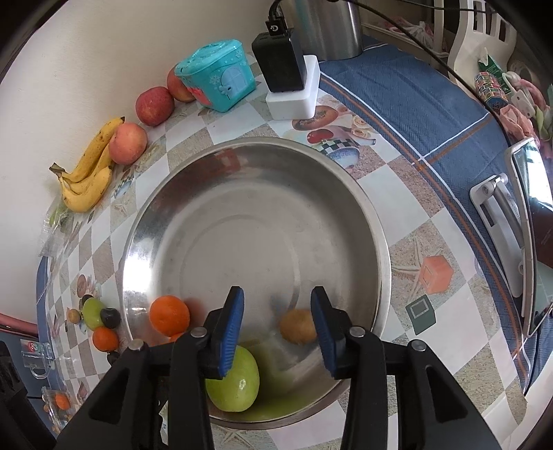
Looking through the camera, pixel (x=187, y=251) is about 20 cm away.
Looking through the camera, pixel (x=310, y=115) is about 20 cm away.
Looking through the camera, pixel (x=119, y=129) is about 24 cm away.
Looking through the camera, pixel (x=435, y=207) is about 14 cm away.
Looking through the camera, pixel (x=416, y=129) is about 16 cm away.
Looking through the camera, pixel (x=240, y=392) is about 11 cm away.
